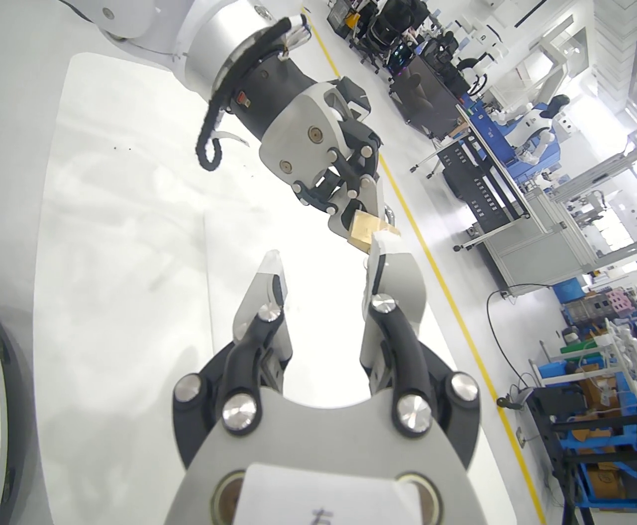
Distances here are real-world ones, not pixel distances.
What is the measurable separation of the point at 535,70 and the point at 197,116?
7.314 m

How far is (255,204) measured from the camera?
38.1cm

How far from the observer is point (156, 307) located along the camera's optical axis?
0.806 ft

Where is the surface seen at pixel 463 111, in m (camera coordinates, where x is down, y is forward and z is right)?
(-1.487, 2.483, 1.504)

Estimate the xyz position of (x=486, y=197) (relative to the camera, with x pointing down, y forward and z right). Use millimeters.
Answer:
(-559, 2491, 1738)

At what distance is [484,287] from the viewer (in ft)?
8.457

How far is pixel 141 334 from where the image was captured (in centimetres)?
22.8

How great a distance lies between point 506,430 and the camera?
1.612 metres

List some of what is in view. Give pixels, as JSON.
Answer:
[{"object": "padlock", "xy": [370, 230]}]

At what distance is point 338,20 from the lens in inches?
155.75

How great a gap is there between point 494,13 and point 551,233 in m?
5.112

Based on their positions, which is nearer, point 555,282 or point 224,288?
point 224,288

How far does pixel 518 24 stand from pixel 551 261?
17.210 feet

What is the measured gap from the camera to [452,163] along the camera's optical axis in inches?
107.21

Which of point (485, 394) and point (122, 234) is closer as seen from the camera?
point (122, 234)

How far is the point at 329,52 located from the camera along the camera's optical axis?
332.8cm

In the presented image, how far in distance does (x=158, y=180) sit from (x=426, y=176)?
348.4 centimetres

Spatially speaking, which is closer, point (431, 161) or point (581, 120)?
point (431, 161)
